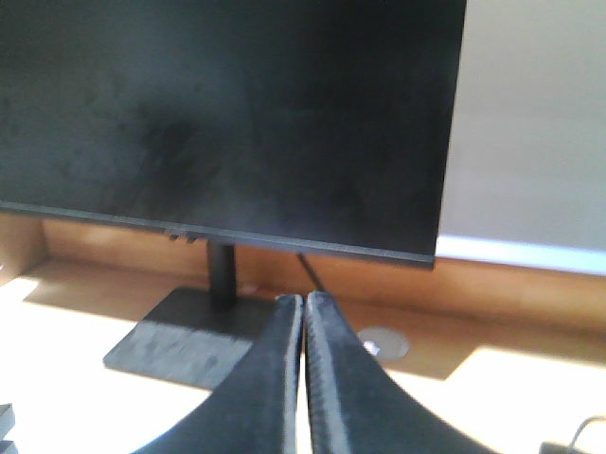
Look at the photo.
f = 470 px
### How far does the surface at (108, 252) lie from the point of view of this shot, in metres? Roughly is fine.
0.76 m

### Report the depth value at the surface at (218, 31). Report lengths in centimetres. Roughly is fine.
42 cm

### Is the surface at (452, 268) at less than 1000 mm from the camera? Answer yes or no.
yes

